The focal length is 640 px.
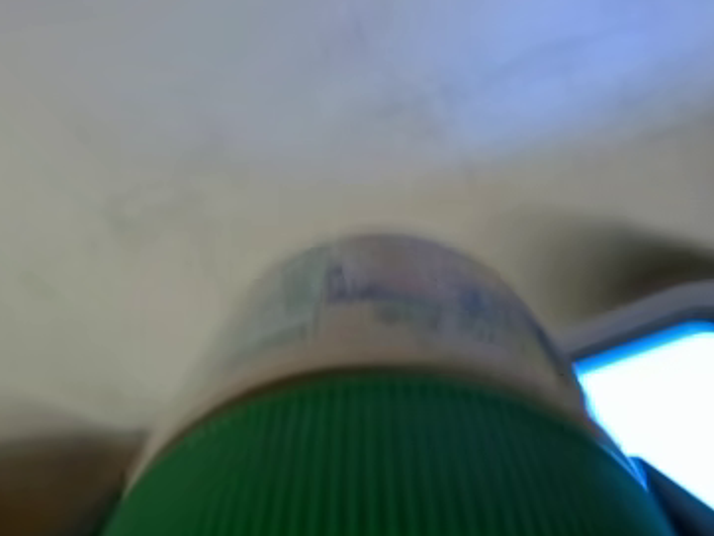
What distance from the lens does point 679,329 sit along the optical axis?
0.145 m

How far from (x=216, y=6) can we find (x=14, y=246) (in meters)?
0.181

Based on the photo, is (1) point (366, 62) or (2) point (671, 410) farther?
(1) point (366, 62)

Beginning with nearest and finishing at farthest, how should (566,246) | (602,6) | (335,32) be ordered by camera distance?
1. (602,6)
2. (335,32)
3. (566,246)

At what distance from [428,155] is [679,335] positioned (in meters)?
0.084

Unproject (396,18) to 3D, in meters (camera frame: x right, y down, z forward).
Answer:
(0.010, -0.062, 0.160)

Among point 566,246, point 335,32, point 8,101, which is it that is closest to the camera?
point 335,32

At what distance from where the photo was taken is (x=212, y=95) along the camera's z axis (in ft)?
0.639

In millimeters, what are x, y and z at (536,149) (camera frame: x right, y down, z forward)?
(49, -32, 176)

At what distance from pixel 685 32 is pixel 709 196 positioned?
0.160ft

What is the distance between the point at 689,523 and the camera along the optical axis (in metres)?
0.070

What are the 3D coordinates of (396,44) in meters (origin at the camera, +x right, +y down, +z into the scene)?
(0.010, -0.057, 0.165)

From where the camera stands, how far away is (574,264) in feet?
0.666

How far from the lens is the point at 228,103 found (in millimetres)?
195

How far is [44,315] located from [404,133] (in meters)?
0.244

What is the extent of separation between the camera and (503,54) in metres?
0.158

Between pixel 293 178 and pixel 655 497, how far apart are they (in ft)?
0.509

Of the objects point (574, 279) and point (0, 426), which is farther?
point (0, 426)

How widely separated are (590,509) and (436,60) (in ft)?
0.425

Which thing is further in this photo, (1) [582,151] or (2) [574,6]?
(1) [582,151]

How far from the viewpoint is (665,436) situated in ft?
0.477

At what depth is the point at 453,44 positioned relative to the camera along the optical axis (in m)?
0.161

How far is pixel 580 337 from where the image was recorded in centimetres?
16.3
